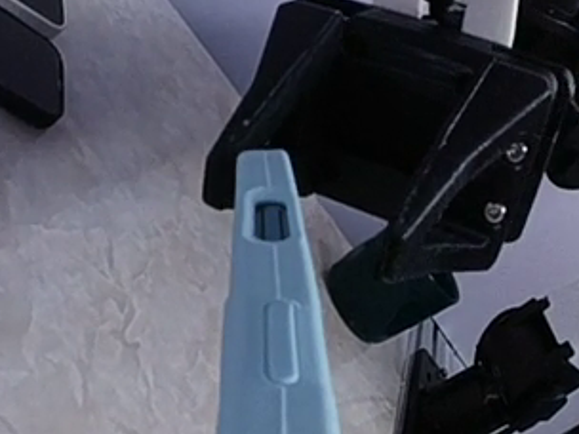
1. If I'm looking through this camera, how far away is the point at (138, 210)?
A) 20.5 centimetres B) 10.5 centimetres C) 5.4 centimetres D) 40.0 centimetres
D
2. If I'm looking through this camera, how far away is the point at (414, 151)?
A) 21.9 centimetres B) 41.0 centimetres
A
3. Of the two, the point at (461, 278) and the point at (416, 299), which is closest to the camera?
A) the point at (461, 278) B) the point at (416, 299)
B
4. Any idea how far the point at (414, 151) is from the point at (138, 210)?
A) 22.5 centimetres B) 13.4 centimetres
A
5. quick q: the point at (195, 181) under 30 centimetres from the cam?
A) No B) Yes
A
